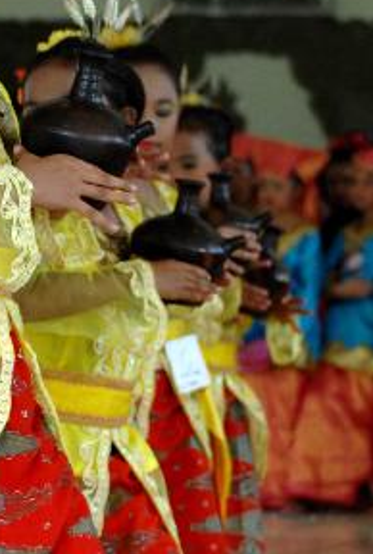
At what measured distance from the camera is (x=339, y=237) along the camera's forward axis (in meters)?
13.8

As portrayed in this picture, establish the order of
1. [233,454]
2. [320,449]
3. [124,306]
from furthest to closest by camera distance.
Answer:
[320,449]
[233,454]
[124,306]

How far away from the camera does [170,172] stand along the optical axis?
7.00 m

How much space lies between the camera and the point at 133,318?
17.0 ft

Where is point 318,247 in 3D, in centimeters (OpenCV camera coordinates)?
(48, -11, 1348)

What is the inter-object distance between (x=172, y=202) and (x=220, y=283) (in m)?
0.90

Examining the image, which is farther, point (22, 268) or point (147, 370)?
point (147, 370)

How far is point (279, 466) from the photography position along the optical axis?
13.7m

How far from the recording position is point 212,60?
58.2ft

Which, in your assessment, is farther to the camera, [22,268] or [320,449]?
[320,449]

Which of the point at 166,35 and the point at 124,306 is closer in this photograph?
the point at 124,306

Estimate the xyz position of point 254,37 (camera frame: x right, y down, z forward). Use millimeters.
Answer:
(323, -1134, 17623)

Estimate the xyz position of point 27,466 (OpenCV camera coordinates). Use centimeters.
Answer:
(-18, 21, 418)

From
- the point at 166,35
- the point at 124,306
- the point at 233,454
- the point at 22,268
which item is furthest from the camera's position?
the point at 166,35

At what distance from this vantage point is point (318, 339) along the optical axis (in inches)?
542

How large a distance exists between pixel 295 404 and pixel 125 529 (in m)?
8.64

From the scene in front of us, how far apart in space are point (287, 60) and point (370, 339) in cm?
416

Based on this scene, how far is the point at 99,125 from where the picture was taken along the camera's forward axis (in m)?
4.44

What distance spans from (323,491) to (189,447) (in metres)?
7.37

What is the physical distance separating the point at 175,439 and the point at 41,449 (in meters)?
2.04

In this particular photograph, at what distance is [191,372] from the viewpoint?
636 centimetres

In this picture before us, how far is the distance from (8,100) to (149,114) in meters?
1.68

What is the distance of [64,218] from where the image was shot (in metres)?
5.18
